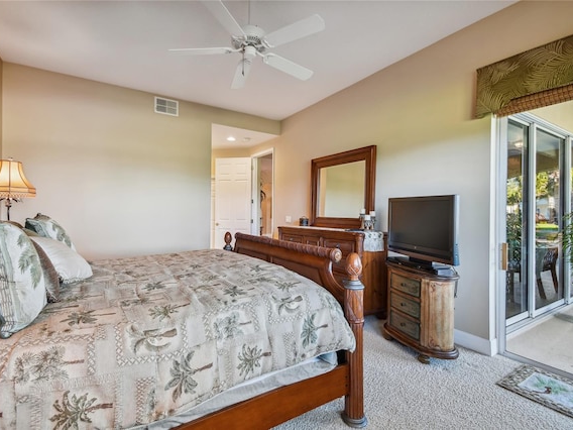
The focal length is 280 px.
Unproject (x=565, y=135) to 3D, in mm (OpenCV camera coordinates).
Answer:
(3195, -910, 3298)

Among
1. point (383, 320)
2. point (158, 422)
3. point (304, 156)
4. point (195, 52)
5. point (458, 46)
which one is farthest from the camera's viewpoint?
point (304, 156)

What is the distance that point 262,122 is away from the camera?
499 centimetres

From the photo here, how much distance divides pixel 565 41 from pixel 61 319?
3.42 meters

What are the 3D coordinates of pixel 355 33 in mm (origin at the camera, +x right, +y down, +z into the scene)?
(633, -1670, 2583)

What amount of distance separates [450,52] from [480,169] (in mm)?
1159

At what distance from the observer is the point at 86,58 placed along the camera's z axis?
9.79 feet

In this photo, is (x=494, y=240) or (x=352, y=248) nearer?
(x=494, y=240)

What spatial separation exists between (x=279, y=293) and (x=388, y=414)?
105 centimetres

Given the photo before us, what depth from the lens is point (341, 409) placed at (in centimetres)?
174

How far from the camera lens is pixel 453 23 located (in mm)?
2500

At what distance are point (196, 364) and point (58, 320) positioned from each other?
1.92ft

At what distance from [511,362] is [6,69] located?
5837 mm

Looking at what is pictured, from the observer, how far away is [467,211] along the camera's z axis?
2571mm

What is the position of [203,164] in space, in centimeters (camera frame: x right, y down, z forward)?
(-132, -81, 436)

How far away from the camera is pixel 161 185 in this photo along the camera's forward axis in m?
4.02

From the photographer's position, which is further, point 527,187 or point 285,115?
point 285,115

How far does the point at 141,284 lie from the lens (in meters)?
1.62

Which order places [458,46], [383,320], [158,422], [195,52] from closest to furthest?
[158,422], [195,52], [458,46], [383,320]

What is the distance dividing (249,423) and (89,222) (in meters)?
3.38

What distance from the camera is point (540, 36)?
2155mm

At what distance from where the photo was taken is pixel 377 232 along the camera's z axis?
3.18 m

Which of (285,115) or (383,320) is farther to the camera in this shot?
(285,115)
